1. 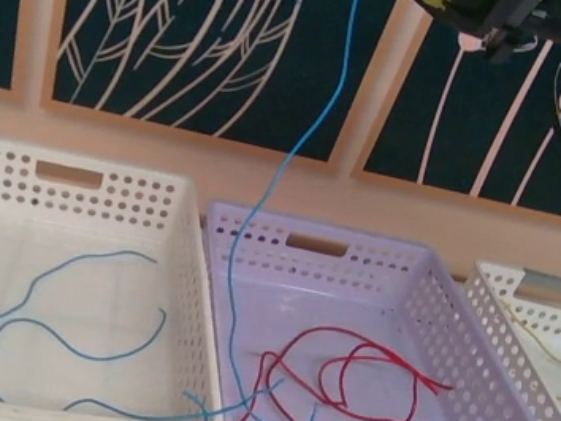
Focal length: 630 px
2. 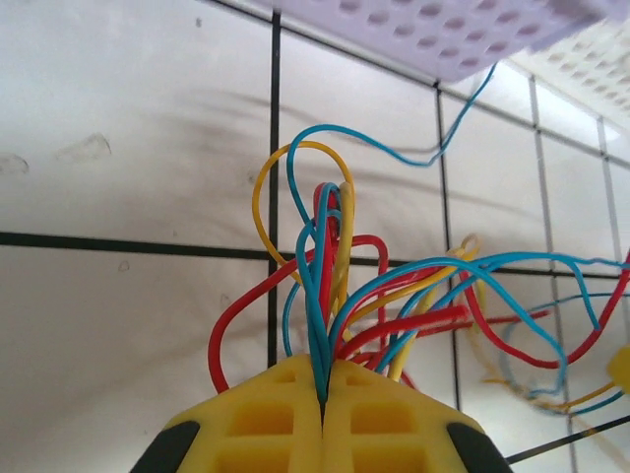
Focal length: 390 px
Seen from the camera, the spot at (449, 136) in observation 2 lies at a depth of 215 mm.
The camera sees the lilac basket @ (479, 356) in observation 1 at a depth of 573 mm.
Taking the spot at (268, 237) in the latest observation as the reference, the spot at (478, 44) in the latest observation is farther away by 32 mm.
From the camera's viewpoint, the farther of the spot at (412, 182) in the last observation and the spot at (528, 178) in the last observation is the spot at (528, 178) in the last observation.
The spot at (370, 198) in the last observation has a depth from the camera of 179 mm.
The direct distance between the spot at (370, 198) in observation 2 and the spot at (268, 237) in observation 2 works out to 57 mm.
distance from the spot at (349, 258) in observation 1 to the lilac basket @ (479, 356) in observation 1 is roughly 168 mm
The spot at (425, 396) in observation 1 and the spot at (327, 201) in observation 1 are 251 mm apart.
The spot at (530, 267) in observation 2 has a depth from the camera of 239 mm.
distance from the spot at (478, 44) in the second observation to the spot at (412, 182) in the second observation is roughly 69 mm
